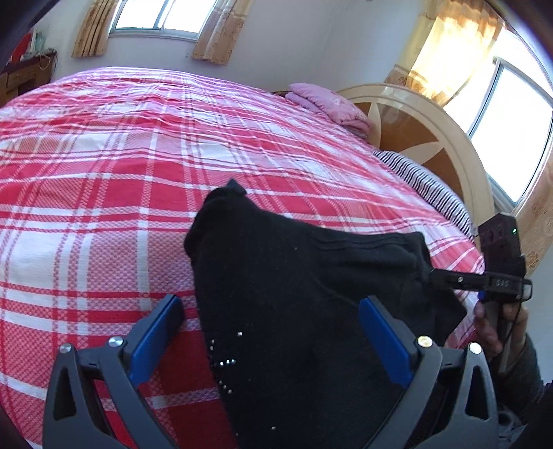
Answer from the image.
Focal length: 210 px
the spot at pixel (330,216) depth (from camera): 23.4 centimeters.
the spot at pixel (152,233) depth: 12.4 centimeters.
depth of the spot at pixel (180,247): 12.8 centimeters.
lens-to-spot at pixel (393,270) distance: 16.3 centimeters.
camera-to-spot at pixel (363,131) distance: 122.3 centimeters.
